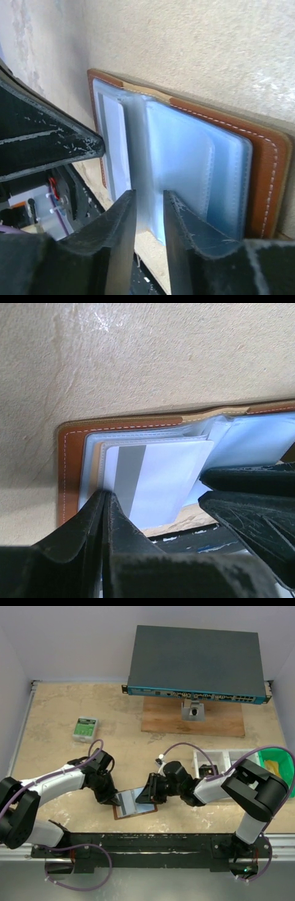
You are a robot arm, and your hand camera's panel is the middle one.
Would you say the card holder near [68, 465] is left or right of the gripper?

Confirmed: left.

